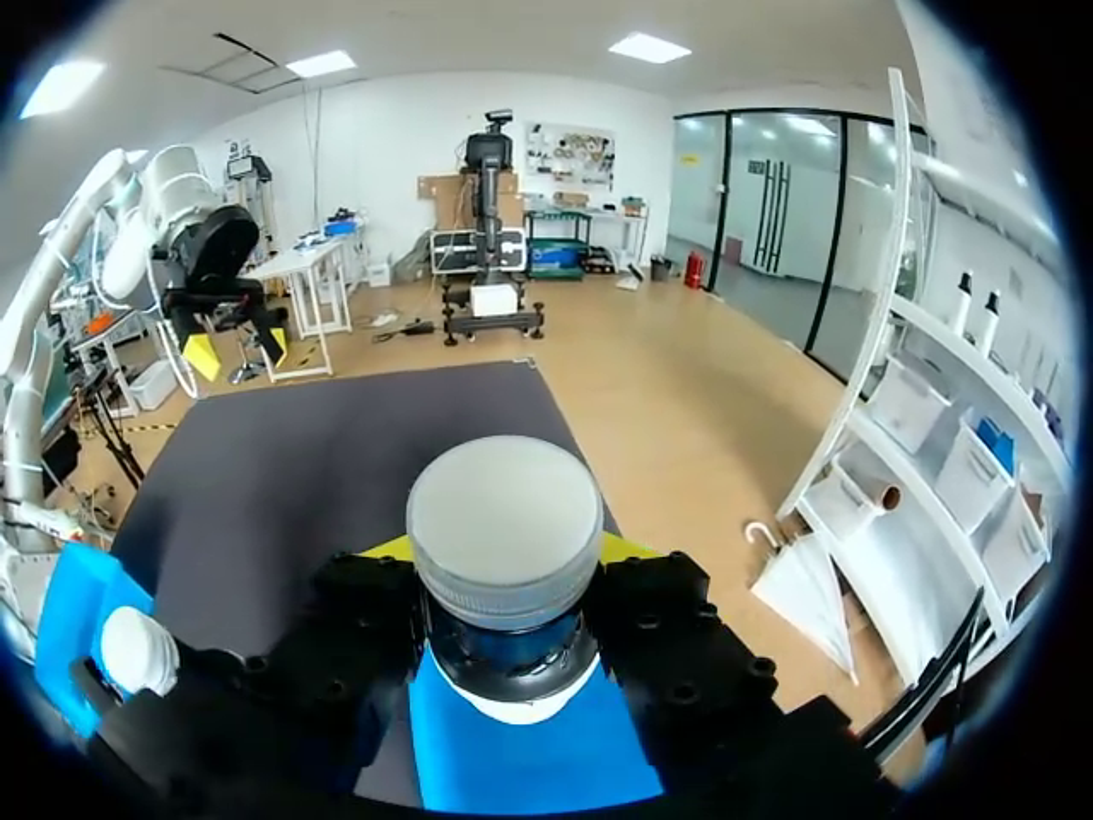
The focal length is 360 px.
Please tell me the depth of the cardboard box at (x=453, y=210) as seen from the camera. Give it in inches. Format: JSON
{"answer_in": 131.6}
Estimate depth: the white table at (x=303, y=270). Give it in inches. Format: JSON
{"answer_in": 63.2}
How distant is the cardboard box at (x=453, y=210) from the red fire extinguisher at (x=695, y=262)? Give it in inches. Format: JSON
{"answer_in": 108.0}
